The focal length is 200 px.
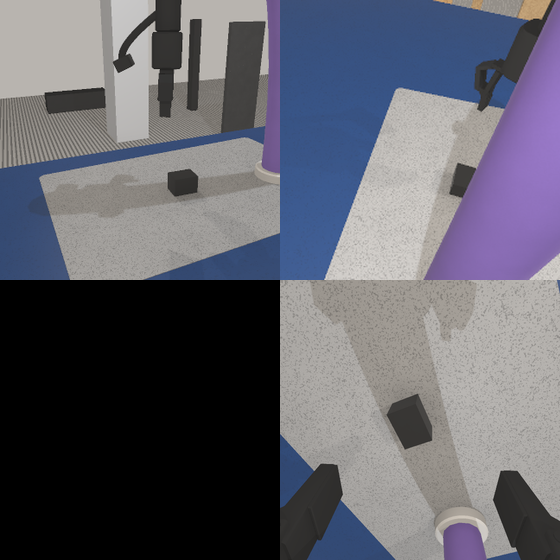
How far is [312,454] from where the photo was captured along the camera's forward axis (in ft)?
1.006

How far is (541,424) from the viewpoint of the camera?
26.4 cm

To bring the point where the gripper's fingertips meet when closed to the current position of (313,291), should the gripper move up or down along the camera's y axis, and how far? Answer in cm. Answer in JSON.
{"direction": "up", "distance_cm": 17.0}

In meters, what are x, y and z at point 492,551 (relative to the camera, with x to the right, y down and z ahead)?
(0.139, 0.254, 0.384)

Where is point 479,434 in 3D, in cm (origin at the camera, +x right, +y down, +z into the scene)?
(8.2, 2.0, 27.6)

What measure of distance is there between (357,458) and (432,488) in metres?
0.128

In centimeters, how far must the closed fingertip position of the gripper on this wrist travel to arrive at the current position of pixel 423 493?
24.3

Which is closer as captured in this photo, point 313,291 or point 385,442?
point 313,291

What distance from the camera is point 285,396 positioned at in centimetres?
26.7

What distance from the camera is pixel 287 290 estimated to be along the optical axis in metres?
0.214

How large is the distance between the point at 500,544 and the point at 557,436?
238 millimetres

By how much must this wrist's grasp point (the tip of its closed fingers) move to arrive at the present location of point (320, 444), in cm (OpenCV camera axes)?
(-14.8, 0.4, 19.4)

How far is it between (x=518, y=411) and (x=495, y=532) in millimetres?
238

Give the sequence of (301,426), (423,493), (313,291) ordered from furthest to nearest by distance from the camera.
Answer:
(423,493) > (301,426) > (313,291)

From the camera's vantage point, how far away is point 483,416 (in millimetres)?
264

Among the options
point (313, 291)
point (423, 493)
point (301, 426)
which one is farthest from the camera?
point (423, 493)

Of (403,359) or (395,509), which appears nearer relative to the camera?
(403,359)

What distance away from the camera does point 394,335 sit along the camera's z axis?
227 millimetres

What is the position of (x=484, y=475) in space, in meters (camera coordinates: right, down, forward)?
(0.099, 0.086, 0.306)

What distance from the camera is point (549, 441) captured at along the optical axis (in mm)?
275

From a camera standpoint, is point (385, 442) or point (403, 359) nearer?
point (403, 359)

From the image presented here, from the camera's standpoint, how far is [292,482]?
33.5 cm

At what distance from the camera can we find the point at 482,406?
10.15 inches

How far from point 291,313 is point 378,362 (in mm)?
108

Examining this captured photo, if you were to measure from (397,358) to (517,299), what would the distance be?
142 mm

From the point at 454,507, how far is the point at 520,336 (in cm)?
27.3

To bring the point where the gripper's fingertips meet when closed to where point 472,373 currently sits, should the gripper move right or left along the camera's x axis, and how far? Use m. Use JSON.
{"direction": "right", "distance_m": 0.064}
